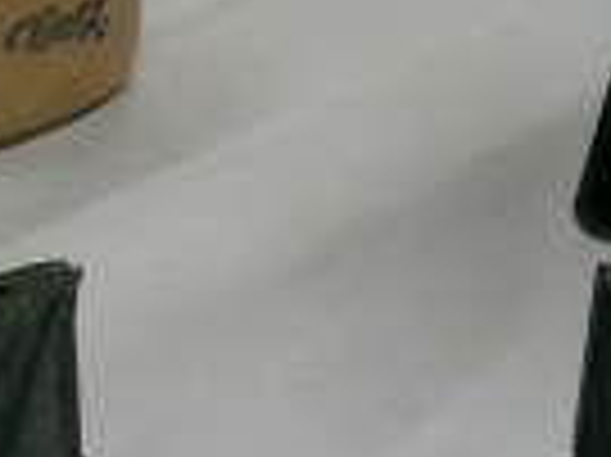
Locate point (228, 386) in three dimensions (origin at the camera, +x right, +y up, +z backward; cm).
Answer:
(-1.6, -3.3, -20.3)

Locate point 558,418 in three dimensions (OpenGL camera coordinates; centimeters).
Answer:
(5.3, -4.0, -21.0)

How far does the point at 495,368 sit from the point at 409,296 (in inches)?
1.08

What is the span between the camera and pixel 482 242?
10.04 inches

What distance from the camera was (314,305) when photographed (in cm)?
22.7

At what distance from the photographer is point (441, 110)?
0.305 m

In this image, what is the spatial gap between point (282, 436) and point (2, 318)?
116 mm

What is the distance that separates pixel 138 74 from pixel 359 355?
0.420 ft

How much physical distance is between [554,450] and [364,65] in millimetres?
157

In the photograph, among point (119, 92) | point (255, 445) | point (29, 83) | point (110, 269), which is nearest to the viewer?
point (255, 445)

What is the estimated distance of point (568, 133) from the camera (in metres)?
0.304

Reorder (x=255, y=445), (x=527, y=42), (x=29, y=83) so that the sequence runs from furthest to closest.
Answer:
1. (x=527, y=42)
2. (x=29, y=83)
3. (x=255, y=445)

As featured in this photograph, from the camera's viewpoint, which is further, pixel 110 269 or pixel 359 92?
pixel 359 92

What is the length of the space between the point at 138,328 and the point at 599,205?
101 millimetres

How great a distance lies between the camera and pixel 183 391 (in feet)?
0.657

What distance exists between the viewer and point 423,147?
0.286 meters

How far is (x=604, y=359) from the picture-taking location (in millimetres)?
97

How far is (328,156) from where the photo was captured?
0.910ft

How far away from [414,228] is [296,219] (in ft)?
0.100

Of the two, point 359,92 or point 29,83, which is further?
point 359,92

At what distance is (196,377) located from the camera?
204 mm

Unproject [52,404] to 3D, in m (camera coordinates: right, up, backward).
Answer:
(-0.023, -0.016, -0.089)
